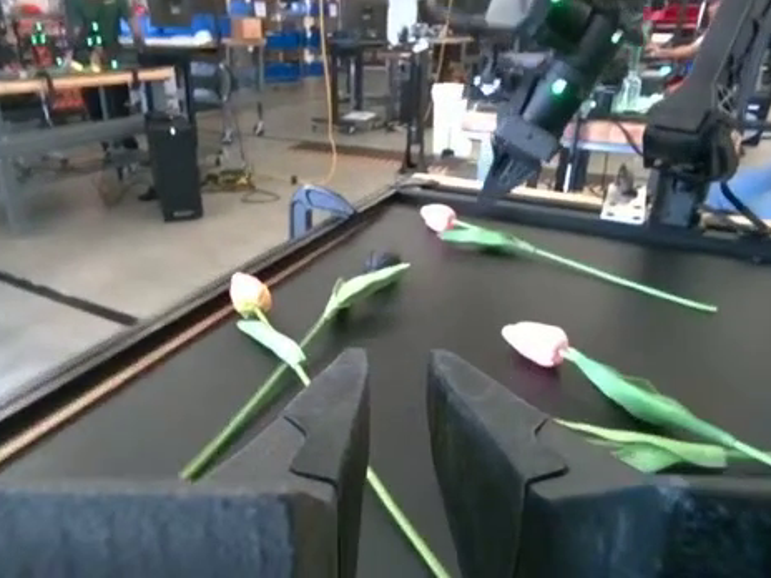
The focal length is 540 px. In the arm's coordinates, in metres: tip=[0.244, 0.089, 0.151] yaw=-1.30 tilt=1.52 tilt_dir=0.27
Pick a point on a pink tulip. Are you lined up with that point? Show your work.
Pink tulip: pixel (535, 341)
Going straight down, the gripper lands: below the picture
Error right in the picture ≈ 0.122 m
Error up in the picture ≈ 0.261 m
Picture right, in the arm's axes = (cos(yaw), sin(yaw)) = (cos(-1.30), sin(-1.30)) = (0.267, -0.964)
Picture up, in the arm's axes = (-sin(yaw), cos(yaw)) = (0.964, 0.267)
Move = error right × picture right + error up × picture up = 0.122 × (0.267, -0.964) + 0.261 × (0.964, 0.267) = (0.284, -0.048) m
Goal = tip + move = (0.244, 0.089) + (0.284, -0.048) = (0.528, 0.041) m
Distance to move = √(0.284² + (-0.048)²) = 0.288 m
Lined up (within 0.02 m)? 0.288 ≥ 0.02, so no
